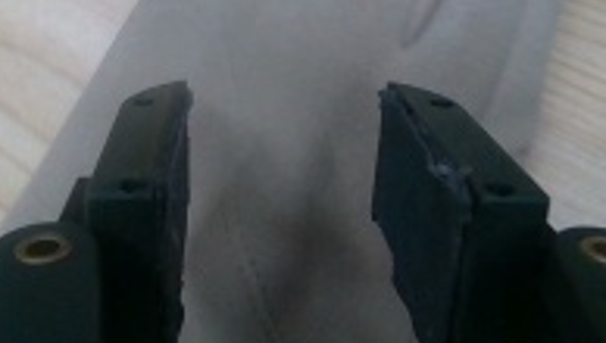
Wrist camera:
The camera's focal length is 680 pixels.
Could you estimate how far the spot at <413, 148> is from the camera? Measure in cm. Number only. 9
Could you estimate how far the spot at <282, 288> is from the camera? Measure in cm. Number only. 12
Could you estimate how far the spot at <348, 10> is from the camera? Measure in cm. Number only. 14
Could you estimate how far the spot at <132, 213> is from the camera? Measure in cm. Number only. 7
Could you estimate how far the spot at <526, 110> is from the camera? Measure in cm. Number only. 14
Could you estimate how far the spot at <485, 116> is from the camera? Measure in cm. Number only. 13
